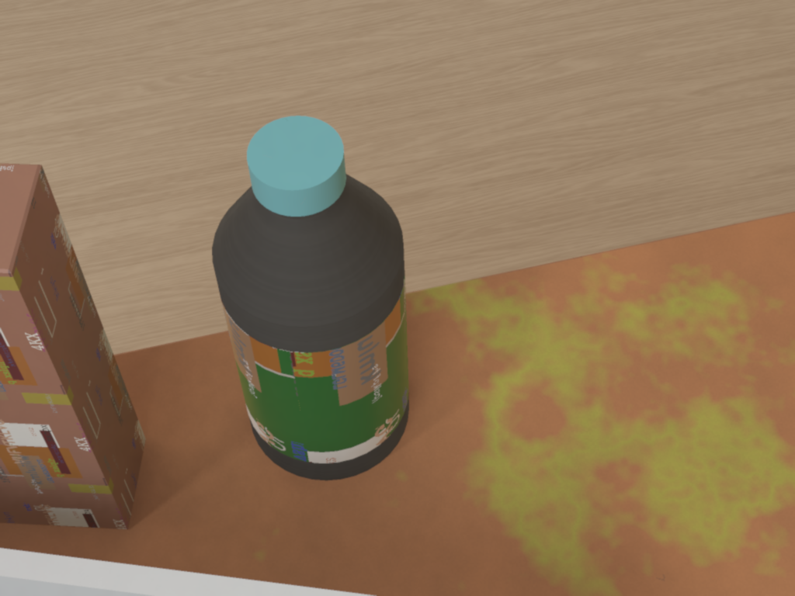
the spot at pixel x=453, y=558 depth value:
50.9 centimetres
measured distance the spot at pixel x=328, y=422 to the bottle seen at x=315, y=305:
7.1 centimetres
distance from camera to the bottle seen at x=315, y=305:
43.3 centimetres
deeper of the spot at pixel x=491, y=159 and the spot at pixel x=314, y=268:
the spot at pixel x=491, y=159
the spot at pixel x=491, y=159 / the spot at pixel x=568, y=581 distance:
97.3 centimetres
line length the spot at pixel x=314, y=268 to the spot at pixel x=453, y=558:
14.4 centimetres
the spot at pixel x=568, y=581 vs the spot at pixel x=407, y=237 farther:
the spot at pixel x=407, y=237
distance from camera to the spot at pixel x=328, y=422:
48.9 centimetres
